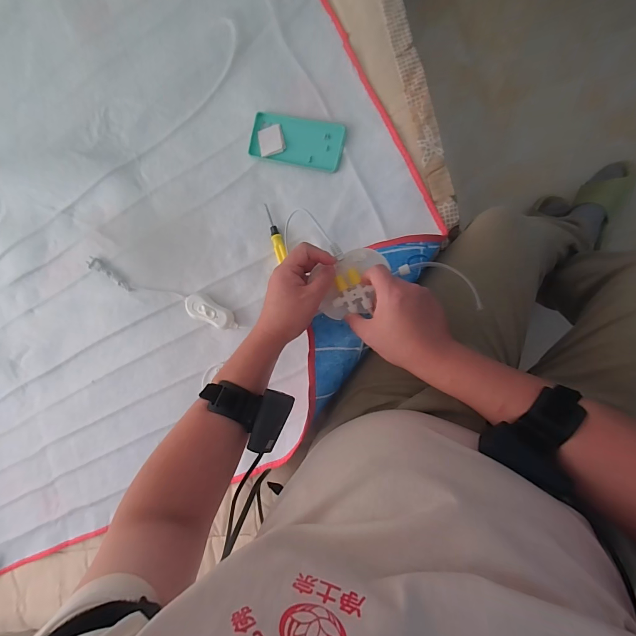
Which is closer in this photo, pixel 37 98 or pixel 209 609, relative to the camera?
pixel 209 609

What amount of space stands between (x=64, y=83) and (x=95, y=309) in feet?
1.526

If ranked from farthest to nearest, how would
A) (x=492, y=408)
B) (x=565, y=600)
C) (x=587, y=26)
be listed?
(x=587, y=26)
(x=492, y=408)
(x=565, y=600)

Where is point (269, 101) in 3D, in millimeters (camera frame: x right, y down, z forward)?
(-85, -374, 565)

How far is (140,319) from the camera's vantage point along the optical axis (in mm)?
618

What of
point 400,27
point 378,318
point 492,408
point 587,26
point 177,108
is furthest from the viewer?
point 587,26

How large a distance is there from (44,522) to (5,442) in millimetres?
205

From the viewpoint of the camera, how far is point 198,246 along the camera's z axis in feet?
1.974

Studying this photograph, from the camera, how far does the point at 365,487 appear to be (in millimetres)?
266

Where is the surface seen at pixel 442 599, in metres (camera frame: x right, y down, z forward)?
(0.073, 0.165, 0.193)

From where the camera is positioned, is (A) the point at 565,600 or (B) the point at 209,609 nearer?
(B) the point at 209,609

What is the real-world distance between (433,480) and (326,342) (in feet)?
0.731

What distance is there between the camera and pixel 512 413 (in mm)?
309

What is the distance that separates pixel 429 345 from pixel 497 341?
0.451 feet

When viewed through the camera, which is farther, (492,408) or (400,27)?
(400,27)

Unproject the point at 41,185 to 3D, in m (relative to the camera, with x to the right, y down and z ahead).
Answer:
(-0.576, -0.276, 0.668)

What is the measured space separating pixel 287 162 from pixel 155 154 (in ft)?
0.878

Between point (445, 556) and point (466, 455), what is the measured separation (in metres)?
0.086

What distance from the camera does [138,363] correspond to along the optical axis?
2.040 ft

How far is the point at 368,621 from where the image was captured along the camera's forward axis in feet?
0.584

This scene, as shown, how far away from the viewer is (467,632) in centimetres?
18.0

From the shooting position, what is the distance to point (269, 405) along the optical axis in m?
0.374

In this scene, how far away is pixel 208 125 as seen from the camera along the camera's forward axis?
1.953 ft
